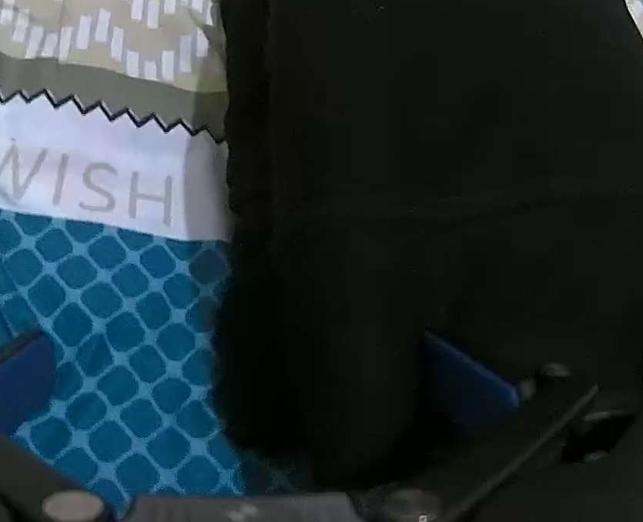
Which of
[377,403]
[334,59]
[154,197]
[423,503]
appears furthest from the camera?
[154,197]

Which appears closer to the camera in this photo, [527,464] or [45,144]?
[527,464]

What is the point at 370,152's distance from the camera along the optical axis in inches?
5.79

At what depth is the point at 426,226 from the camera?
5.81 inches

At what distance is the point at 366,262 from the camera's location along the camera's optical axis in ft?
0.461

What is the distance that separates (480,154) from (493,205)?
15 millimetres

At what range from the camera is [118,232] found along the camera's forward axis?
16.3 cm

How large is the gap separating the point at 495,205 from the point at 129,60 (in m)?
0.133

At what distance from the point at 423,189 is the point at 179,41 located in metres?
0.115

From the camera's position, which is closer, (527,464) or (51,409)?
(527,464)

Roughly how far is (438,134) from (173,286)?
0.283 ft

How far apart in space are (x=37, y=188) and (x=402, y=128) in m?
0.108

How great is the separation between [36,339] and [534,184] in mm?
139

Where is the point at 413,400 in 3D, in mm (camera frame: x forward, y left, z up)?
(131, -22, -33)

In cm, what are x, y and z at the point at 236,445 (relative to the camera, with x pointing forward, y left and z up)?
(14.7, 2.1, -5.0)

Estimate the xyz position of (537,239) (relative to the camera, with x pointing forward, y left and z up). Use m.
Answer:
(0.161, -0.064, 0.005)

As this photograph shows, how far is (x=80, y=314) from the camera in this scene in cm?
14.6

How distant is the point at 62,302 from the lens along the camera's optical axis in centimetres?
14.5

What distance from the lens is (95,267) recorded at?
15.4 cm

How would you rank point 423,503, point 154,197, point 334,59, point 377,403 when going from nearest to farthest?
point 423,503 < point 377,403 < point 334,59 < point 154,197

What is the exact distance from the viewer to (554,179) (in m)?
0.164

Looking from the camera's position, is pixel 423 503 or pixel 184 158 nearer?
pixel 423 503

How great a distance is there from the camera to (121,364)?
0.475 feet
